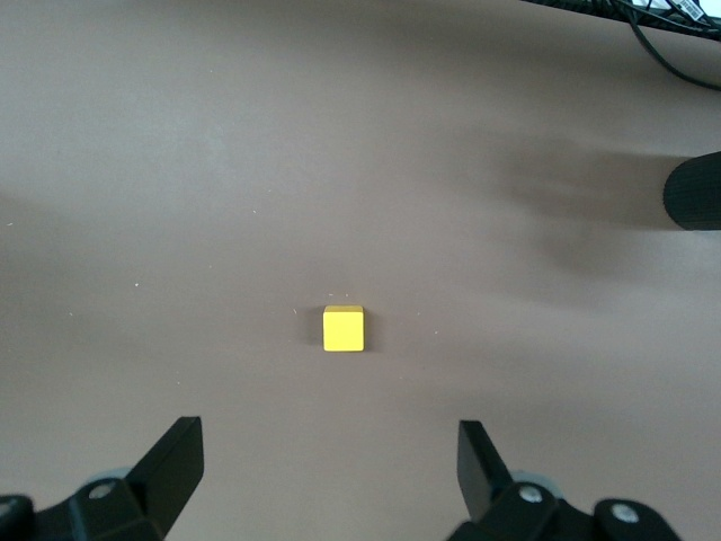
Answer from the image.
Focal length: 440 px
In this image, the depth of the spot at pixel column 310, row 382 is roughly 60.1 cm.
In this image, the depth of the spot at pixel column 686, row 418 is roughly 59.7 cm.
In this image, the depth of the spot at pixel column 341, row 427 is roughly 60.7 cm.
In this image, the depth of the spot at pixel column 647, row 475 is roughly 60.6 cm.
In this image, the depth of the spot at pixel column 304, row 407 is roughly 60.5 cm.
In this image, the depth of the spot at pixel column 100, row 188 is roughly 57.8 cm.
